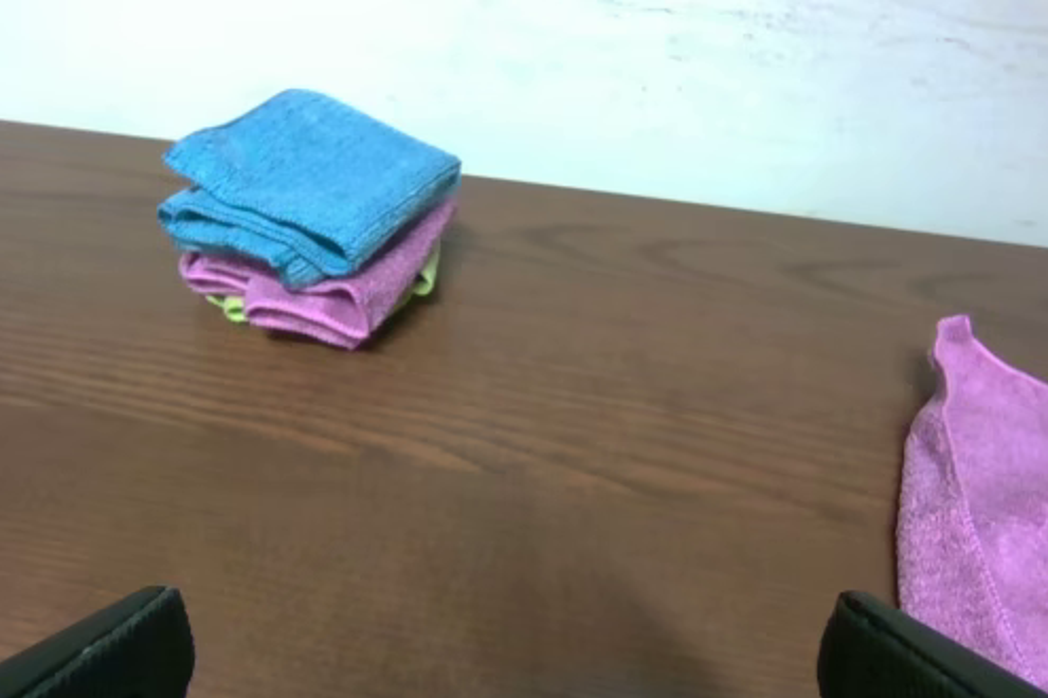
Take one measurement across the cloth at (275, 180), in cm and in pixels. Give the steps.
Real size ≈ 12.7 cm
Opposite edges: (179, 144), (399, 226)
Apparent size = √((399 - 179)² + (226 - 144)²) = 235 px
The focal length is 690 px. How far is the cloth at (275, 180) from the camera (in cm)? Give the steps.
Distance = focal length × real size / apparent size = 690 × 12.7 / 235 = 37.3 cm
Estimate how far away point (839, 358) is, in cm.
42.5
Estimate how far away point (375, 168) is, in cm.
39.8
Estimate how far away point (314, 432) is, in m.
0.342
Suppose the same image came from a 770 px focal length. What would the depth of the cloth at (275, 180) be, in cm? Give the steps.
Distance = focal length × real size / apparent size = 770 × 12.7 / 235 = 41.6 cm
